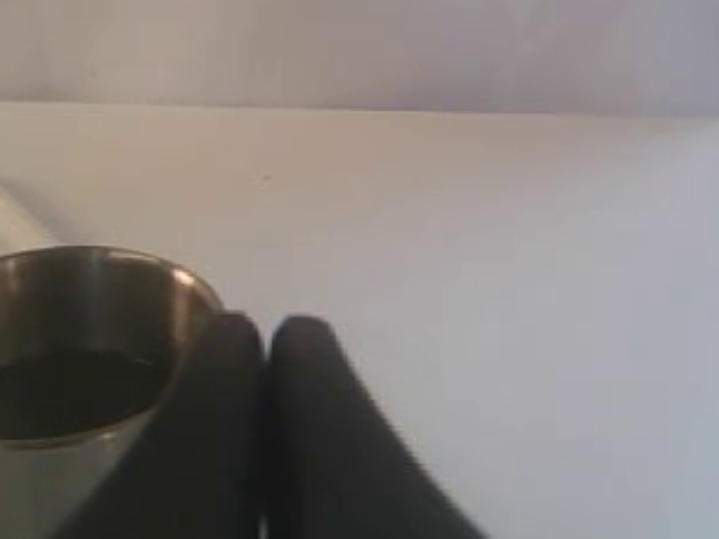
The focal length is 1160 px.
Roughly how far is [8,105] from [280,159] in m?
0.205

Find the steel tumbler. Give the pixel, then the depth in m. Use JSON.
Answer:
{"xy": [53, 410], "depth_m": 0.306}

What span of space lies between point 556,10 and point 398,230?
0.200 m

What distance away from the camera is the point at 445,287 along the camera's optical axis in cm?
55.6

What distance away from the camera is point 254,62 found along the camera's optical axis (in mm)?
739

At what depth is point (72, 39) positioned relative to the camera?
0.737 meters

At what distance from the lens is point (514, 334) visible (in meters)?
0.522

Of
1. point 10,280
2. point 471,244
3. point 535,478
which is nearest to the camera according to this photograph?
point 10,280

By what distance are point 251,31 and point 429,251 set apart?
0.223m

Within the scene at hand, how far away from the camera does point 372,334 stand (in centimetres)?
52.0

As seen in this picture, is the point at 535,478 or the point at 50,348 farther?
the point at 535,478

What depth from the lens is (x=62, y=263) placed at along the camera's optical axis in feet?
1.033

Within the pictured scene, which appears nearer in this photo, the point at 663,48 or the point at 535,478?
the point at 535,478

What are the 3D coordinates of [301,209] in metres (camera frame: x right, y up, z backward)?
(-0.031, 0.032, -0.627)

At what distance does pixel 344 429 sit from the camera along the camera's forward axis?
3.81 inches

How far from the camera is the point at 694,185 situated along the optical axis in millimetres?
660

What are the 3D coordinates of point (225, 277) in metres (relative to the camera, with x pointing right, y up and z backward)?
(-0.064, -0.004, -0.562)

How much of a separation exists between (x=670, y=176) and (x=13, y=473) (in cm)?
49.6
